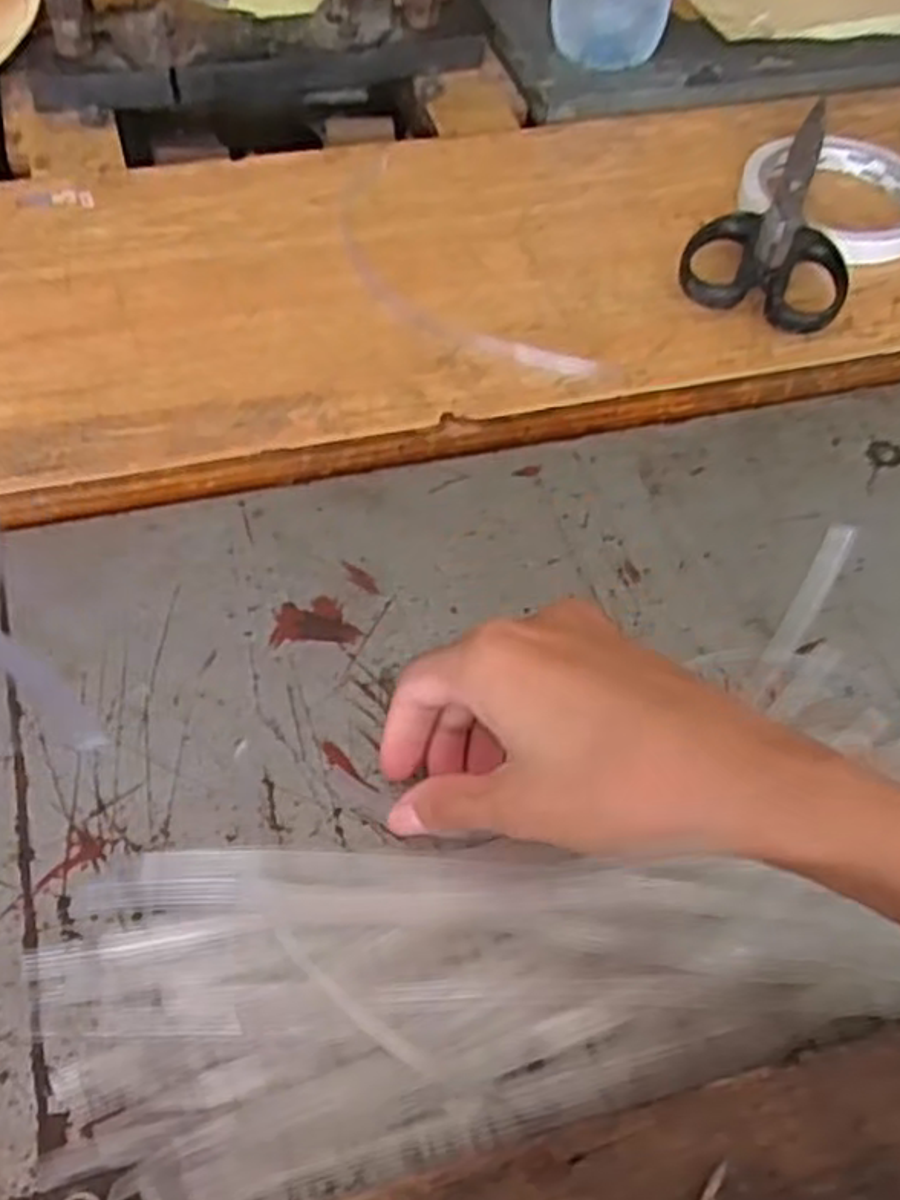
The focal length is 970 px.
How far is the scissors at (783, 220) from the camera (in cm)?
48.7
